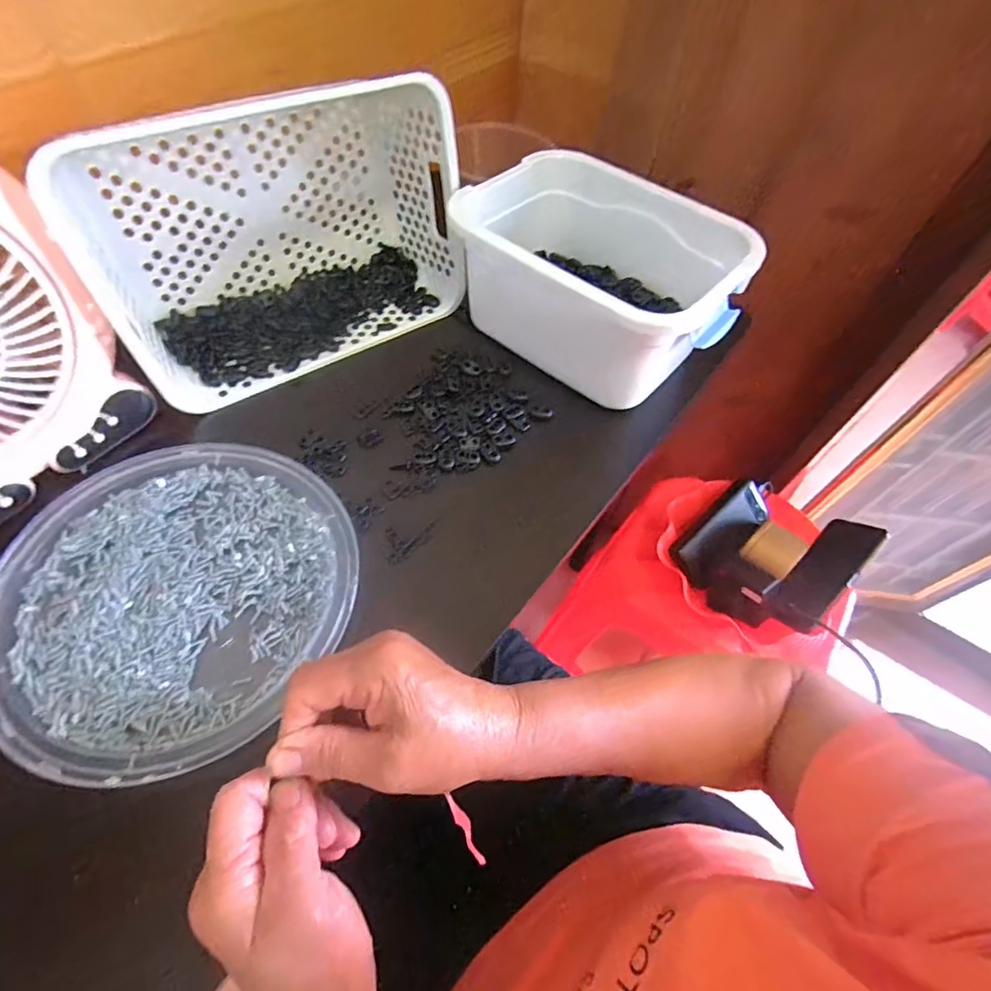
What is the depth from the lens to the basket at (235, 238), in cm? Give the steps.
Edge pixels: (44, 222), (456, 139)
Physical size across the view ≈ 38.9 cm
Apparent size = √((456 − 44)² + (222 − 139)²) = 420 px
Focal length ≈ 510 px
Depth = focal length × physical size / apparent size = 510 × 38.9 / 420 = 47.2 cm
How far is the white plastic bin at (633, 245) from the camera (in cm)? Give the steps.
Edge pixels: (452, 195), (721, 338)
Physical size across the view ≈ 30.1 cm
Apparent size = √((721 − 452)² + (338 − 195)²) = 305 px
Depth = focal length × physical size / apparent size = 510 × 30.1 / 305 = 50.3 cm
